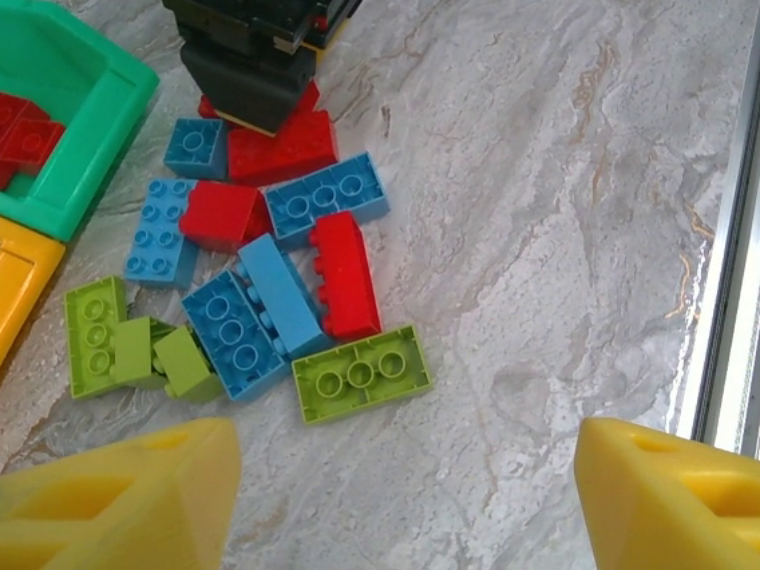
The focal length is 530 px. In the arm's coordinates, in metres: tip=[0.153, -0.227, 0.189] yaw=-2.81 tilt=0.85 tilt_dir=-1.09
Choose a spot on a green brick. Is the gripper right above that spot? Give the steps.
Green brick: pixel (379, 369)
Going straight down, the gripper lands at: (466, 460)
Error right in the picture ≈ -0.040 m
Error up in the picture ≈ 0.041 m
Picture right, in the arm's axes = (cos(yaw), sin(yaw)) = (cos(-2.81), sin(-2.81)) = (-0.946, -0.326)
Picture up, in the arm's axes = (-sin(yaw), cos(yaw)) = (0.326, -0.946)
Move = error right · picture right + error up · picture up = -0.040 · (-0.946, -0.326) + 0.041 · (0.326, -0.946) = (0.051, -0.026) m
New position = tip + move = (0.153, -0.227) + (0.051, -0.026) = (0.204, -0.253) m
Length of the move = √(0.051² + (-0.026)²) = 0.057 m
Lined up (within 0.02 m)? 0.057 ≥ 0.02, so no
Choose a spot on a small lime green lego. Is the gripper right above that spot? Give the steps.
Small lime green lego: pixel (194, 383)
Going straight down, the gripper lands at: (466, 460)
Error right in the picture ≈ -0.128 m
Error up in the picture ≈ 0.034 m
Picture right, in the arm's axes = (cos(yaw), sin(yaw)) = (cos(-2.81), sin(-2.81)) = (-0.946, -0.326)
Picture up, in the arm's axes = (-sin(yaw), cos(yaw)) = (0.326, -0.946)
Move = error right · picture right + error up · picture up = -0.128 · (-0.946, -0.326) + 0.034 · (0.326, -0.946) = (0.132, 0.010) m
New position = tip + move = (0.153, -0.227) + (0.132, 0.010) = (0.285, -0.217) m
Length of the move = √(0.132² + 0.010²) = 0.132 m
Lined up (within 0.02 m)? 0.132 ≥ 0.02, so no
